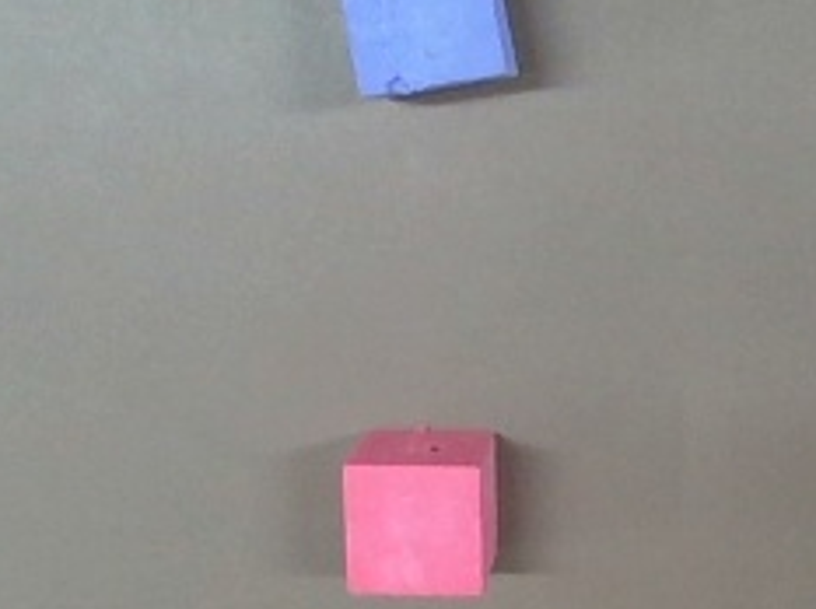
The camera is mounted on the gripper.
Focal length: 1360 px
A grasp on the pinkish-red cube at (418, 484) requires a jaw opening of about 6.5 centimetres.
The estimated distance from the pinkish-red cube at (418, 484) to the purple block at (425, 12) is 19.8 centimetres.
